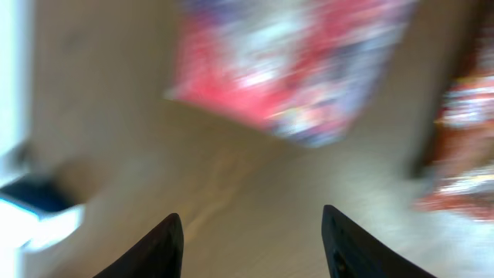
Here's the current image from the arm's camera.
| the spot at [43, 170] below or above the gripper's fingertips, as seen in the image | above |
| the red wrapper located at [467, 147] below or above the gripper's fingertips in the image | above |
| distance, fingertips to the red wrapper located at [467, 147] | 163 millimeters |
